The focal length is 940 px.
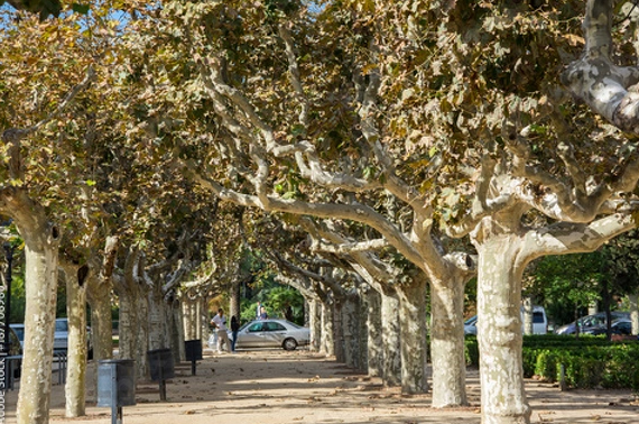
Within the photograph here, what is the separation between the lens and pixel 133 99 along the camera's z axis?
1476 centimetres

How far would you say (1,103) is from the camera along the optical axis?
12569 mm

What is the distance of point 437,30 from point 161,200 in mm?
10686

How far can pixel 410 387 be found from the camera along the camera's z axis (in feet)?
62.6

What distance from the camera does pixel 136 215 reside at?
18176mm

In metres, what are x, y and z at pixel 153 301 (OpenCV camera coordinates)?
(-4.98, 2.67, 28.00)

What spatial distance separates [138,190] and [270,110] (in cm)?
439

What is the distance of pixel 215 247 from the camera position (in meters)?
34.3

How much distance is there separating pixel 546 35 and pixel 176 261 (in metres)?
22.3

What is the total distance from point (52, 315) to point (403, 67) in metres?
5.77

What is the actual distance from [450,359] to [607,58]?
1017 cm

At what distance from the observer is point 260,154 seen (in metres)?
13.8

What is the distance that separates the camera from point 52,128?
1416 centimetres

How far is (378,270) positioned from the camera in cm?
1881

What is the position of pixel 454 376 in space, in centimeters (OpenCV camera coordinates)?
(234, 284, 1618)

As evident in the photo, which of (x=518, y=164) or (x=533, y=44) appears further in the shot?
(x=518, y=164)

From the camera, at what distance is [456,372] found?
16166 millimetres

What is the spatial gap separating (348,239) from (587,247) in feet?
21.4

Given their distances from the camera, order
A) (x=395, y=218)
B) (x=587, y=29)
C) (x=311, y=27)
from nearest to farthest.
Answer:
(x=587, y=29)
(x=311, y=27)
(x=395, y=218)

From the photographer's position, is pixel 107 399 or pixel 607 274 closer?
pixel 107 399

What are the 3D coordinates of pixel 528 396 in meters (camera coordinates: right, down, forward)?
(4.48, 3.95, 20.05)

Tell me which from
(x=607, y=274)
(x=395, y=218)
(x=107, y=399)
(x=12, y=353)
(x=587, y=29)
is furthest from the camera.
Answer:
(x=607, y=274)

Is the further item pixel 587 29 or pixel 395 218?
pixel 395 218
